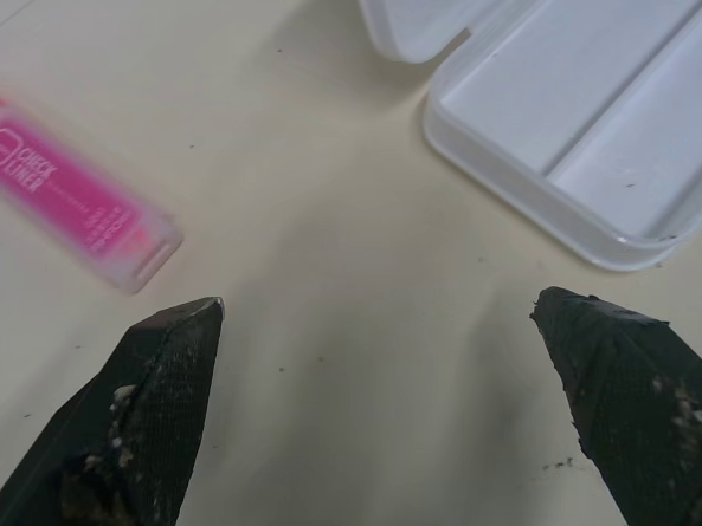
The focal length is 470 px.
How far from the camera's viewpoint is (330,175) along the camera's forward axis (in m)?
0.149

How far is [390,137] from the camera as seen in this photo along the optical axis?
5.99 inches

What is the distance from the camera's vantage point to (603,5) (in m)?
0.165

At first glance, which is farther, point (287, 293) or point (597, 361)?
point (287, 293)

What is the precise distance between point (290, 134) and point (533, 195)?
0.260ft

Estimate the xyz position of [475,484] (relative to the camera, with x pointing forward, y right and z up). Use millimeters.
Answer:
(114, 31, -55)

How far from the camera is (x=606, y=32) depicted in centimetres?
16.1

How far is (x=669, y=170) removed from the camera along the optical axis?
0.142 m

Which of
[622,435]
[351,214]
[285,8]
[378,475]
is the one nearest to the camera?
[622,435]

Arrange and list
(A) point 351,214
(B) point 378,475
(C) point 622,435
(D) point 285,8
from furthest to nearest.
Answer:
(D) point 285,8 > (A) point 351,214 > (B) point 378,475 > (C) point 622,435

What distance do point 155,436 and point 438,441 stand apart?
75mm

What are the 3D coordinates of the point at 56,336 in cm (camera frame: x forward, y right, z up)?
(13.5, -8.7, -2.2)

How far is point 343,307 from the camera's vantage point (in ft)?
0.435

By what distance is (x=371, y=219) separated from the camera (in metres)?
0.143

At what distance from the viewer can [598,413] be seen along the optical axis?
3.09 inches

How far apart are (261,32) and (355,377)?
130 millimetres

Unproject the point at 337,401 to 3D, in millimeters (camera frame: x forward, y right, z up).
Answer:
(123, -3, -37)

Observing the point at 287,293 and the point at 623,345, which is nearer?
the point at 623,345

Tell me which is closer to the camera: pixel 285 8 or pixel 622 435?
pixel 622 435

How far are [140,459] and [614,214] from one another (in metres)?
0.137

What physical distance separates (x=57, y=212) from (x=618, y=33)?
19.1cm

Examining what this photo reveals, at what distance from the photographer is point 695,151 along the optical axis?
0.144m

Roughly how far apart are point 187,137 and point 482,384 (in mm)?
122
